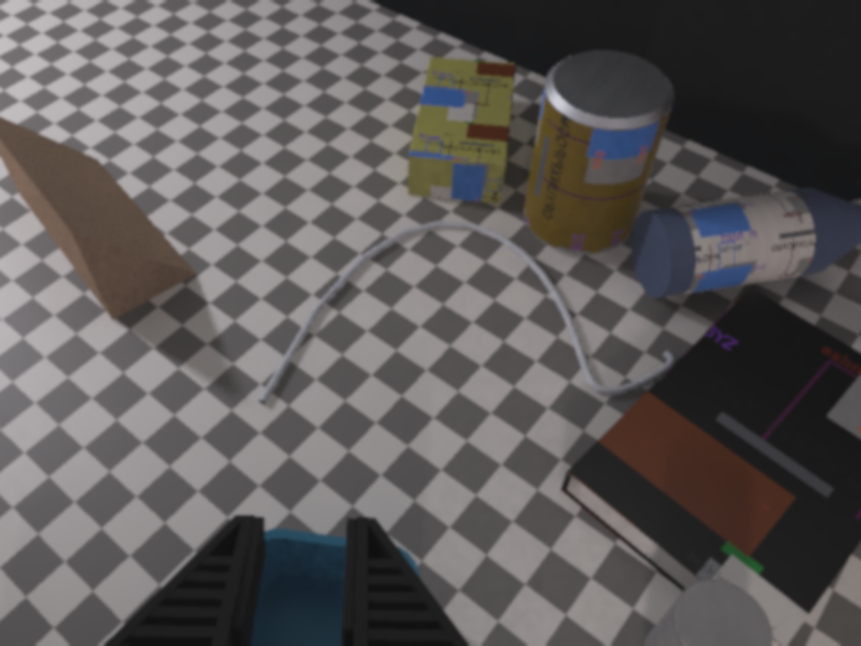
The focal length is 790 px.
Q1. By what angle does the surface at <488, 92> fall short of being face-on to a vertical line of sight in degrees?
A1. Roughly 0°.

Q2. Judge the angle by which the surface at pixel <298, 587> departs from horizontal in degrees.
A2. Roughly 0°.

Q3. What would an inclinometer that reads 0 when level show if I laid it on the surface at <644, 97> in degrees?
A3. Roughly 0°.

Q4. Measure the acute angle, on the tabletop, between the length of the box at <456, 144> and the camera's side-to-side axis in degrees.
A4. Roughly 83°.

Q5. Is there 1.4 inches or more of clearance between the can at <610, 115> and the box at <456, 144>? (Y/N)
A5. N.

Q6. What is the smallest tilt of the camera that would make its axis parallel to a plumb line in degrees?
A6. Roughly 38°.

